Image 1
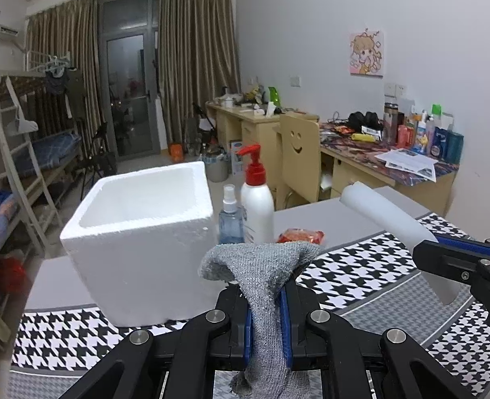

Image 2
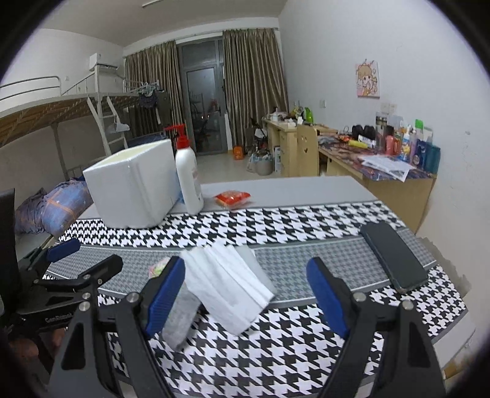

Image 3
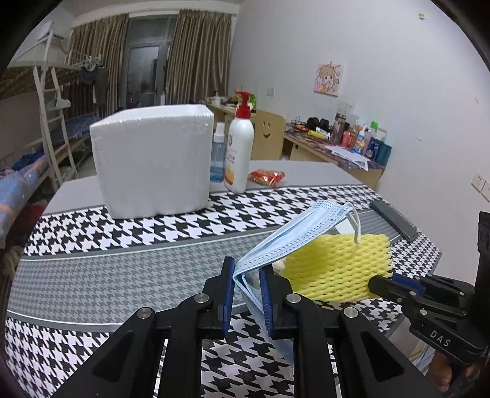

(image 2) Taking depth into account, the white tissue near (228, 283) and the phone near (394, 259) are 0.26 m apart.
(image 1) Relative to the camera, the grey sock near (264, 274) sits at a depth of 0.09 m.
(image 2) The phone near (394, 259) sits 0.22 m from the camera.
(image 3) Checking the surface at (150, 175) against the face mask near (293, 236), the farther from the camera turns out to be the surface at (150, 175).
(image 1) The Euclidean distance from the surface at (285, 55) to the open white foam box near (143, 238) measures 2.50 m.
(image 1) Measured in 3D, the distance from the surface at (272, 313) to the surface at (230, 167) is 2.64 m.
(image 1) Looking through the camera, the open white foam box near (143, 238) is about 0.23 m away.
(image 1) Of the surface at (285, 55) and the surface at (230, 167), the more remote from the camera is the surface at (230, 167).
